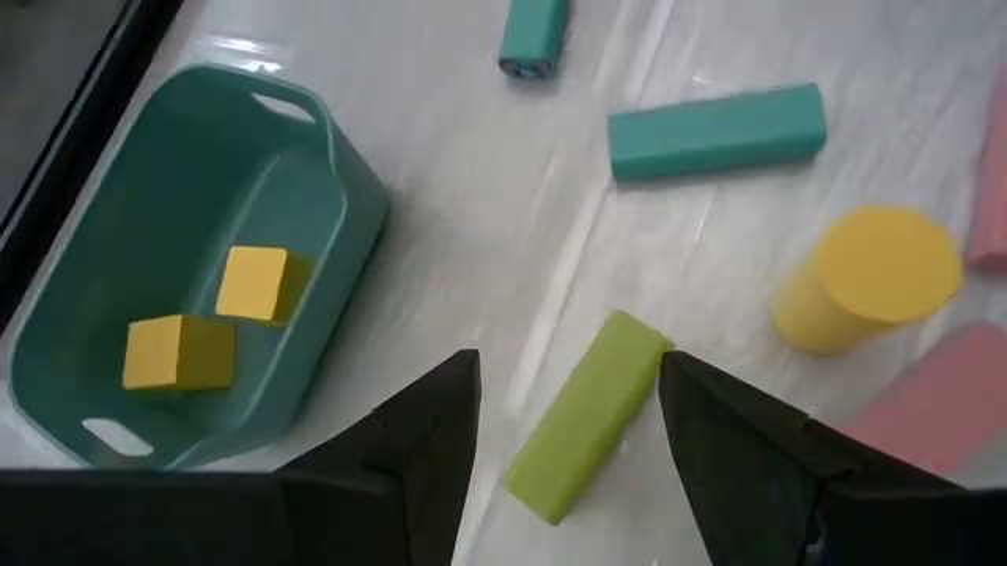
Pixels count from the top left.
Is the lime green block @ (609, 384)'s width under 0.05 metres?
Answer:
yes
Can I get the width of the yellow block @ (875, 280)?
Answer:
0.029 metres
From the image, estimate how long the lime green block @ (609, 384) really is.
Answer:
0.076 metres
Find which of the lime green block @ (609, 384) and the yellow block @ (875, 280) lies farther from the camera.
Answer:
the lime green block
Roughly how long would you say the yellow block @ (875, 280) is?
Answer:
0.057 metres
